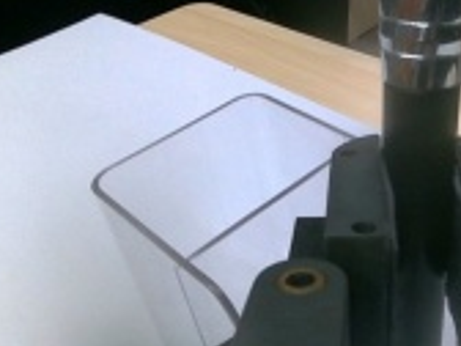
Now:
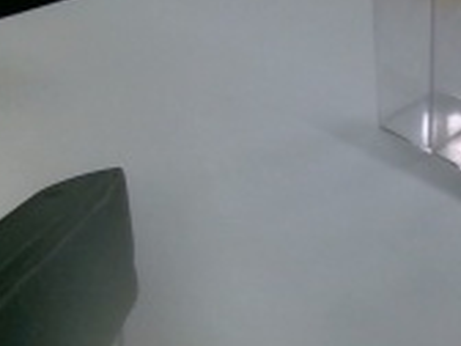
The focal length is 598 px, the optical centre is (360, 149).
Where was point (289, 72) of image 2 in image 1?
[86, 259]
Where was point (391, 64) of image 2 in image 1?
[168, 328]
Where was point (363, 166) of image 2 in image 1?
out of view
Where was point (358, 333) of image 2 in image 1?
out of view
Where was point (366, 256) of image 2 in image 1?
out of view
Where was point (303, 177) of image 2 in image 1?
out of view
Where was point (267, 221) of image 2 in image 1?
out of view
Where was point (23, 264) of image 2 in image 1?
on the gripper
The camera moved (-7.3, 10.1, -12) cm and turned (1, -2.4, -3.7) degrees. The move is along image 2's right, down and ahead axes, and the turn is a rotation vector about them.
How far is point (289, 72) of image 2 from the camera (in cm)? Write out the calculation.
In image 1: (86, 259)
Lens distortion: small
With the camera's turn undone = (86, 259) rotated by (-1, 2.4, 3.7) degrees = (108, 251)
Disparity in x = 108 - 289 = -181 px
Pixels from centre = 108 - 360 = -252 px
Depth = (focal length * move right - pixels from centre * move ahead) / disparity = (598 * (-7.3) - (-252) * (-12)) / (-181) = (-4365.4 - 3024) / (-181) = -7389.4 / (-181) = 40.8 cm
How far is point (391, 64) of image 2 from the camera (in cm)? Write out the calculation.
In image 1: (168, 328)
Lens distortion: small
With the camera's turn undone = (168, 328) rotated by (-1, 2.4, 3.7) degrees = (183, 325)
Disparity in y = 325 - 64 = 261 px
Pixels from centre = 325 - 149 = 176 px
Depth = (focal length * move down - pixels from centre * move ahead) / disparity = (598 * 10.1 - 176 * (-12)) / 261 = (6039.8 - (-2112)) / 261 = 8151.8 / 261 = 31.2 cm
